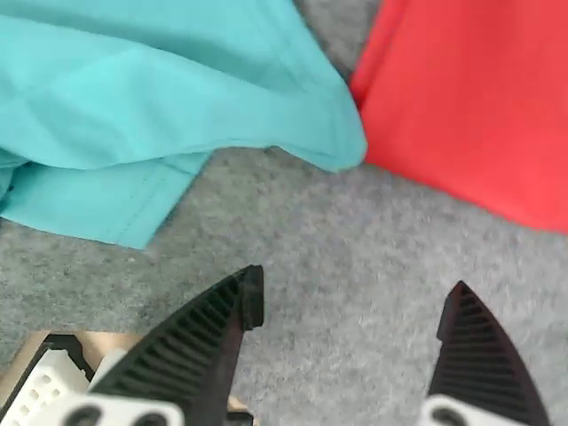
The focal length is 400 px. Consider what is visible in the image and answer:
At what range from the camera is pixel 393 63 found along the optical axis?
171mm

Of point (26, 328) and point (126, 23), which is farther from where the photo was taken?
point (26, 328)

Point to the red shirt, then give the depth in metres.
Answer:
[470, 98], 0.184 metres

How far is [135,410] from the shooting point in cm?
7.4

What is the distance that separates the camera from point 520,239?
22.5 cm

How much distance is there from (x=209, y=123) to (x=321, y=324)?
12.6 centimetres

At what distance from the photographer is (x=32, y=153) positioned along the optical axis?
0.561 ft

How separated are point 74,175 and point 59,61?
5.0 centimetres

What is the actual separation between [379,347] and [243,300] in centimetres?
14.6

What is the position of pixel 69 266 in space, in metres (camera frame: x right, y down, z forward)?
(-0.112, 0.027, 0.201)

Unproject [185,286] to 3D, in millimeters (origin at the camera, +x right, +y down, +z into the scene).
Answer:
(-56, 38, 211)

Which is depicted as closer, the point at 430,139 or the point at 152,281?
the point at 430,139

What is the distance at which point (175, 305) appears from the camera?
0.699 feet

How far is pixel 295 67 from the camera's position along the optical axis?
182 millimetres

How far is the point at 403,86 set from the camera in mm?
174

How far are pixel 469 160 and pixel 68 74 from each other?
0.18 meters

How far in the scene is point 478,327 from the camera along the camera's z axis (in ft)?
0.33

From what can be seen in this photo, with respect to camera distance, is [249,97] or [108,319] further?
[108,319]
